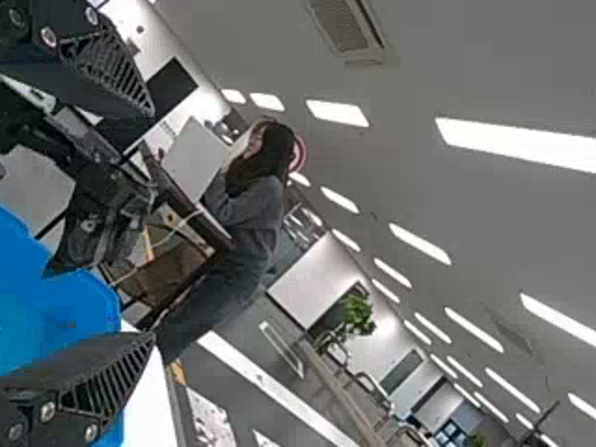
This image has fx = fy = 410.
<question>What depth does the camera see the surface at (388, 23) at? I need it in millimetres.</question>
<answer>Around 2875 millimetres.</answer>
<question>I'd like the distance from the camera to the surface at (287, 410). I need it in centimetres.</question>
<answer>Roughly 418.0 centimetres from the viewpoint.</answer>
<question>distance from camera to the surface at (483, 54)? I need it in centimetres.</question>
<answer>Close to 239.7 centimetres.</answer>
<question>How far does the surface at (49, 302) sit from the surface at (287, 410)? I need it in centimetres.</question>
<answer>Straight line: 404.5 centimetres.</answer>
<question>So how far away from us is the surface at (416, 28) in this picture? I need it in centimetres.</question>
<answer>About 270.1 centimetres from the camera.</answer>
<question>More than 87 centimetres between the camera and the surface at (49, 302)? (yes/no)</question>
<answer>no</answer>
